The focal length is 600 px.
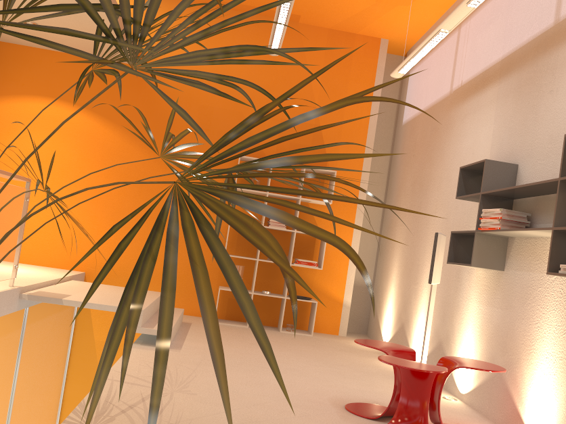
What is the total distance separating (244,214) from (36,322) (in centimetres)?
510

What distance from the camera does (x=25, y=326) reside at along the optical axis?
5.36m

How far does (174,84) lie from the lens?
7488 millimetres

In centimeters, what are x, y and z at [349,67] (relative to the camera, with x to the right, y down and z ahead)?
(85, -185, 770)

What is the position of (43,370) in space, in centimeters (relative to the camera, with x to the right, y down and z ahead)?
(-248, 165, 623)

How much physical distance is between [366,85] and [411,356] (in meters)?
4.62

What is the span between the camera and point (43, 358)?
20.2ft

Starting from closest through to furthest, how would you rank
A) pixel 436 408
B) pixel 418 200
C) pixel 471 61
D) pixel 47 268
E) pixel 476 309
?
pixel 436 408, pixel 476 309, pixel 471 61, pixel 418 200, pixel 47 268

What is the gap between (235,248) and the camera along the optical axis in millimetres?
7463

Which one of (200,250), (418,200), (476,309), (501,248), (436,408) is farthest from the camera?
(418,200)

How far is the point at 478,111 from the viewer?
208 inches

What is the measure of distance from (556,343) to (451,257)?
1349 millimetres

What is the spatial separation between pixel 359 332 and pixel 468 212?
3395mm

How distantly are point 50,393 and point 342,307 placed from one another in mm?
3541

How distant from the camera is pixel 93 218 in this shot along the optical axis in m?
7.32

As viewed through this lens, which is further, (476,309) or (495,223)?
(476,309)

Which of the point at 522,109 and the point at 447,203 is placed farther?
the point at 447,203

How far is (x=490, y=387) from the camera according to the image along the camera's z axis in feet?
13.9

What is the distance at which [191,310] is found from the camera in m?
7.38

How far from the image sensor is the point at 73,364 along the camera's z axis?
7.22 m

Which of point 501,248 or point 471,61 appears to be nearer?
point 501,248

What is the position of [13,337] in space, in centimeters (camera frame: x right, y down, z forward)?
(-229, 107, 514)

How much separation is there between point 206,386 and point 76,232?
396cm
